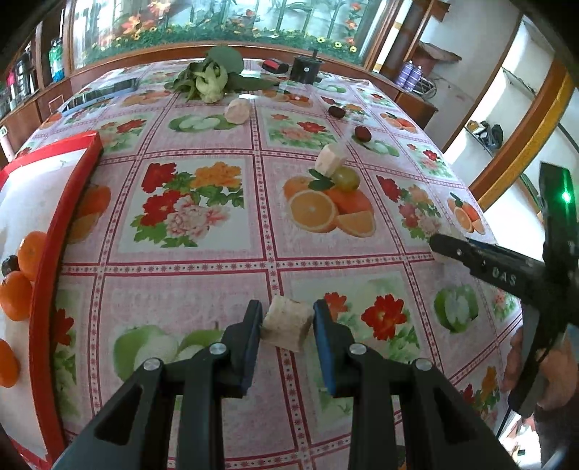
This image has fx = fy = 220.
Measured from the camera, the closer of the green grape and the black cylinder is the green grape.
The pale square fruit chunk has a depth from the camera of 11 centimetres.
